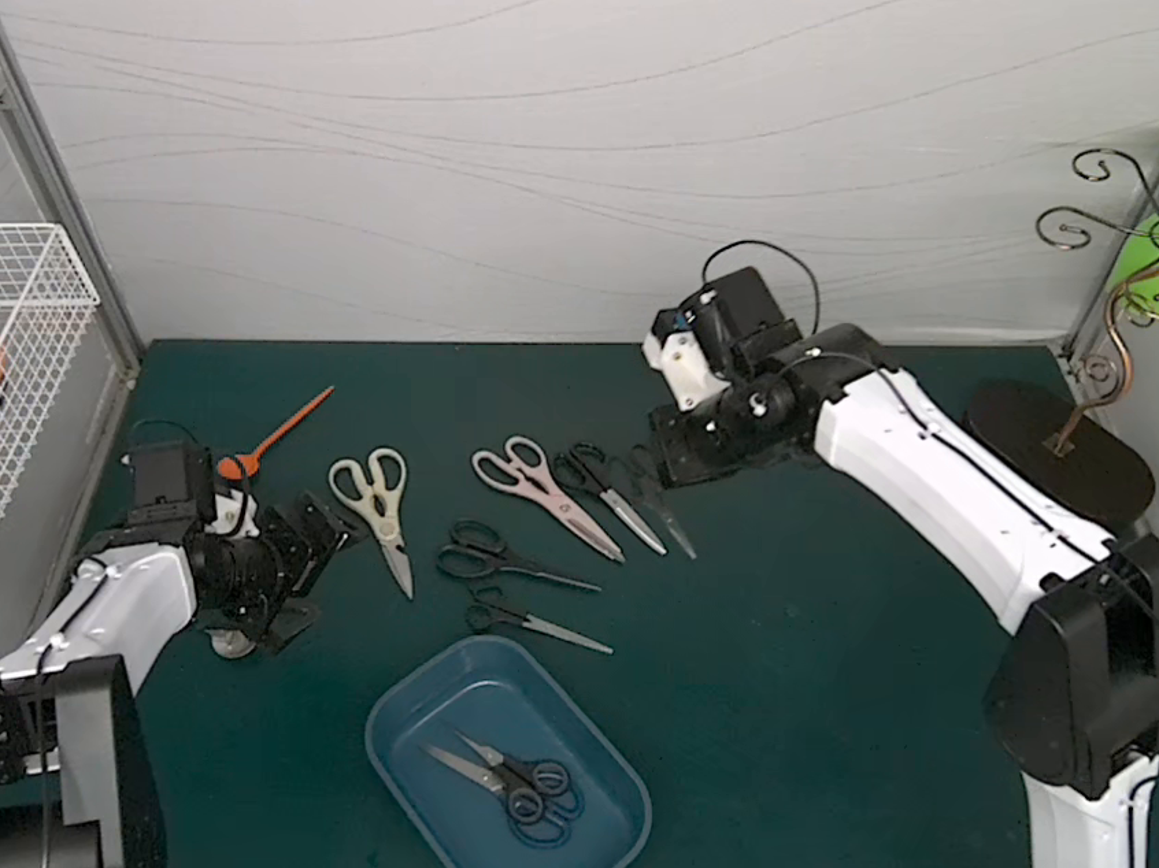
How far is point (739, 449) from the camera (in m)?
0.771
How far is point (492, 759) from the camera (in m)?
0.895
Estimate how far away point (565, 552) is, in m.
1.053
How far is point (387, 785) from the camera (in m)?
0.830
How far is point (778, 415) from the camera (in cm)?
65.7
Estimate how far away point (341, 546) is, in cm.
84.4
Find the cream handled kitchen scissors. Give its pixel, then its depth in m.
(376, 485), 1.095 m
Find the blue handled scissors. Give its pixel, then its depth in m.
(558, 819), 0.861 m
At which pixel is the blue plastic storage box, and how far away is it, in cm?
(489, 690), 94.2 cm
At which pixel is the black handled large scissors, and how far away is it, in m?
(522, 786), 0.873 m
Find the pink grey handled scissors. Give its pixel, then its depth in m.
(519, 466), 1.117 m
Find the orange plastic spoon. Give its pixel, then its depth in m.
(251, 464), 1.113 m
